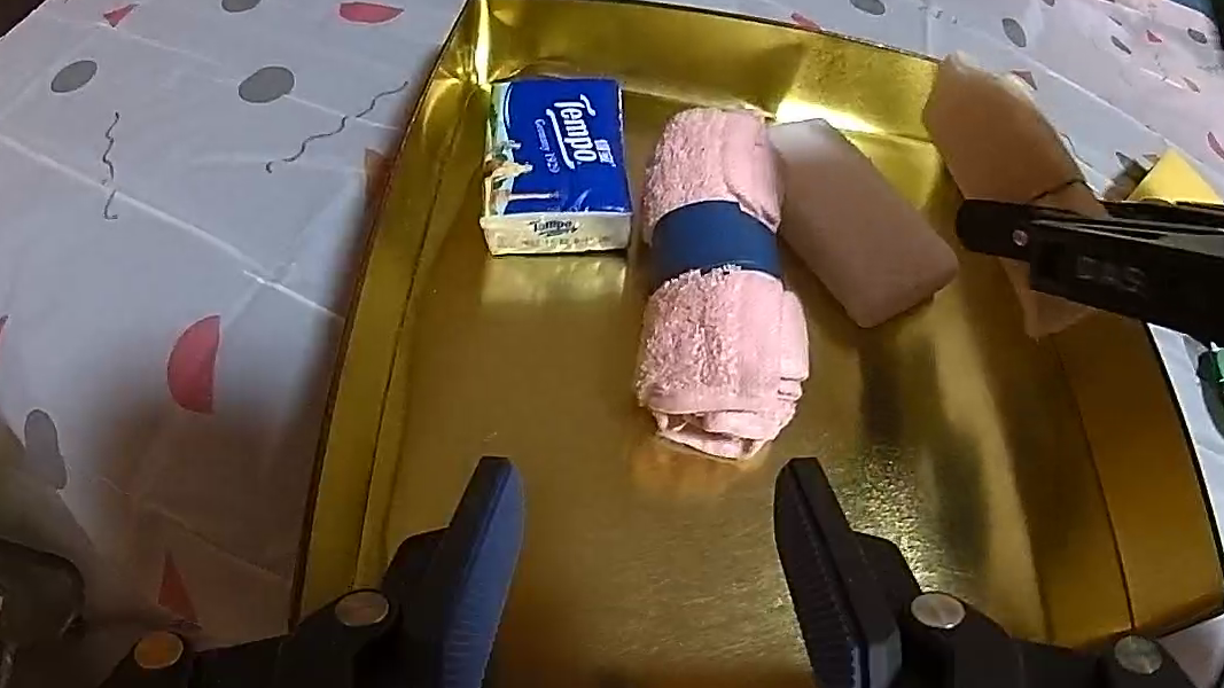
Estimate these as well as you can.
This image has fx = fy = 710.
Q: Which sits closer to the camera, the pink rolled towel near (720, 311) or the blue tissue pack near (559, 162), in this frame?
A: pink rolled towel
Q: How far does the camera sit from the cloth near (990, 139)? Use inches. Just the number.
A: 8.9
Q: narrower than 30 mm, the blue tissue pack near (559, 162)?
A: No.
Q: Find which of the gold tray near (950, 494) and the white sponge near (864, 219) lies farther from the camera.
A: white sponge
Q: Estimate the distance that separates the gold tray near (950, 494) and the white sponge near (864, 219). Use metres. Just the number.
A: 0.112
